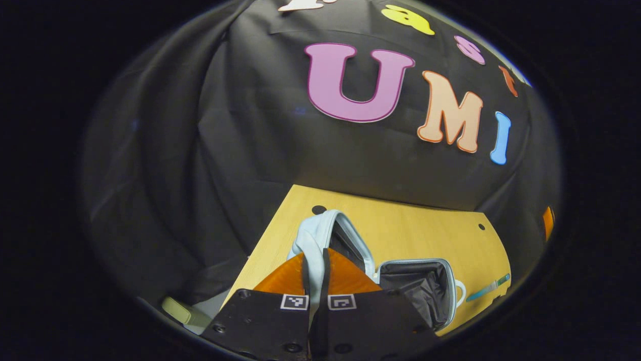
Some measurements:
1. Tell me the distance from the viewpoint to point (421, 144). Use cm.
I'd say 47.5 centimeters.
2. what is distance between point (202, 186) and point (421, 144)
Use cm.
That's roughly 86.0 centimeters.
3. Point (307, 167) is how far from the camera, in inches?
Roughly 24.4 inches.
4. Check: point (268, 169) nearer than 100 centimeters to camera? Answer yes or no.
Yes.
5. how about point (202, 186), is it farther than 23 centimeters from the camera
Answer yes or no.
Yes.
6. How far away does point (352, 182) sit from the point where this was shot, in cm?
The camera is 62.5 centimeters from point (352, 182).
